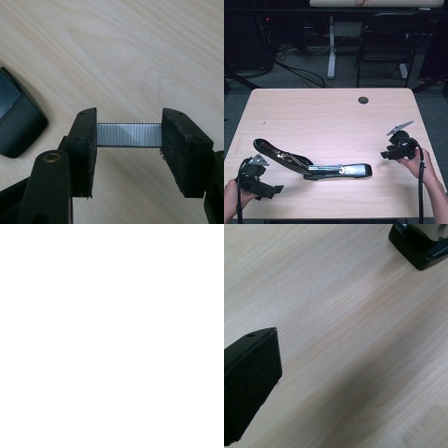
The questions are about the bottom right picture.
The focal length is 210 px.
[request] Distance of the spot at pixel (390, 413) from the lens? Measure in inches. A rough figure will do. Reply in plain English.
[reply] Roughly 6 inches.
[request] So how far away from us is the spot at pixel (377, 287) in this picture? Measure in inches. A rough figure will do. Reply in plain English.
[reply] Approximately 7 inches.
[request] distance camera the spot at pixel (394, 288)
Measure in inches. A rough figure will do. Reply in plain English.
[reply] Maybe 7 inches.
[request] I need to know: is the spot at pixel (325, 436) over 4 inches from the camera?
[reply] yes
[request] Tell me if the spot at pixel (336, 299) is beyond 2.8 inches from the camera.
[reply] yes
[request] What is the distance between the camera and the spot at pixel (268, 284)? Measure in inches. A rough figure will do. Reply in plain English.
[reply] About 7 inches from the camera.
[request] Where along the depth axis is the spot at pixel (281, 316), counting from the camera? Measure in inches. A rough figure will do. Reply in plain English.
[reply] About 6 inches from the camera.
